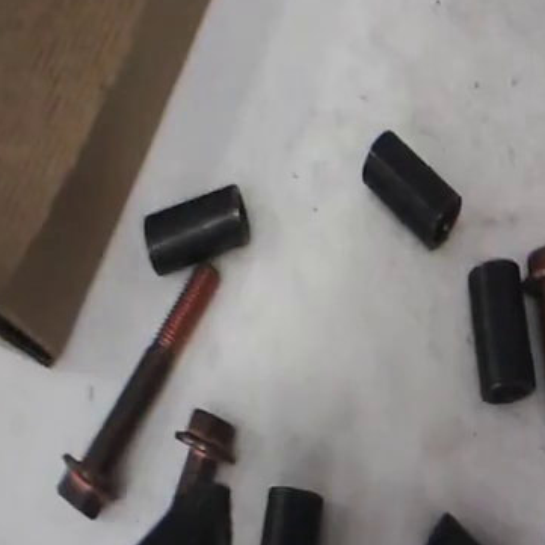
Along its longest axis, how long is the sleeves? 1.6 inches
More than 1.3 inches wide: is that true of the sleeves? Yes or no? No
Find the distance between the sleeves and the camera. 7.9 inches
